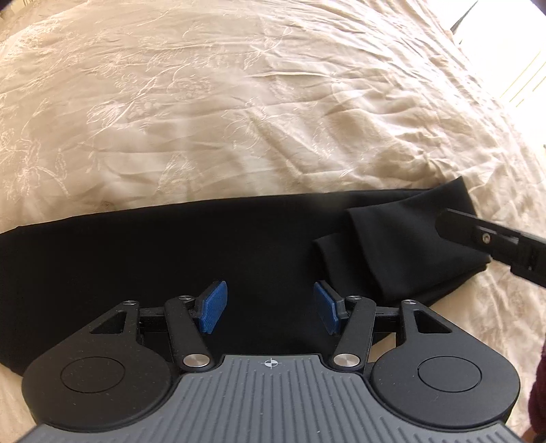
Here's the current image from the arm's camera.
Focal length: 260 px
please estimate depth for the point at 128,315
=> Around 3.2 inches.
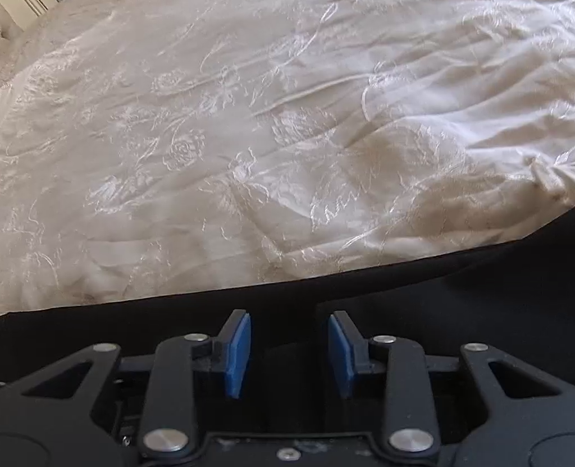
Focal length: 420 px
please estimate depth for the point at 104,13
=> Around 34.8 inches.
